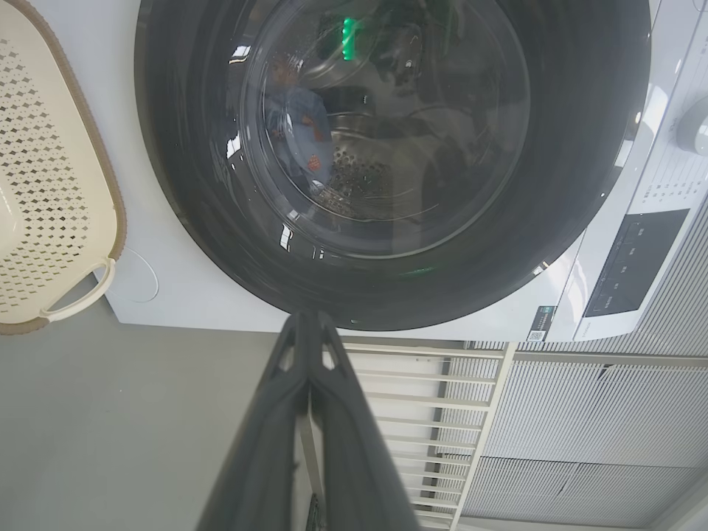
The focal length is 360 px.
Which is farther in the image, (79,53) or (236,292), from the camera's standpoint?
(236,292)

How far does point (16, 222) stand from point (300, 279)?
354 mm

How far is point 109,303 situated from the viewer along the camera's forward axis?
0.532 meters

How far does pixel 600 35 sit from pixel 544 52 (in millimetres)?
45

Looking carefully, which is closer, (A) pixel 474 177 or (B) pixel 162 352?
(A) pixel 474 177

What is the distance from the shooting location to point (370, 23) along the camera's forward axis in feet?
1.116

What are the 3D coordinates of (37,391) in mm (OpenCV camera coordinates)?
(-402, 162, 409)

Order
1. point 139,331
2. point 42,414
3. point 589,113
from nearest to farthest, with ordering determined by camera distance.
point 589,113, point 42,414, point 139,331

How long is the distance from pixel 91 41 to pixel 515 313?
563 millimetres

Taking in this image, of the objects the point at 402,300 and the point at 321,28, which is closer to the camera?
the point at 321,28

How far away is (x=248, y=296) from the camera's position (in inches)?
19.02

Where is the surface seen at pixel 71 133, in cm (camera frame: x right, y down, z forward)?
(-30.7, -14.4, 35.0)

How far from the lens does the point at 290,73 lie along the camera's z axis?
365 millimetres

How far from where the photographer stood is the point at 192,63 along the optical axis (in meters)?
0.301

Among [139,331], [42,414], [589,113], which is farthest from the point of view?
[139,331]

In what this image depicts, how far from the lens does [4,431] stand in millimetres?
364

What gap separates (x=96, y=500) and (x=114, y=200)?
18.73 inches

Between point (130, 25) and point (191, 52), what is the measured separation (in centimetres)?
7.5

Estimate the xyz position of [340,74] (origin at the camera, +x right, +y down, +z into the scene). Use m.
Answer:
(-0.014, -0.204, 0.374)

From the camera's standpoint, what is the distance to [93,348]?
0.505m

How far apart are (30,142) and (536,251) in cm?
56.0

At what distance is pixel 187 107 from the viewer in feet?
1.049

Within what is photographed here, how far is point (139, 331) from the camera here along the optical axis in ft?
2.025
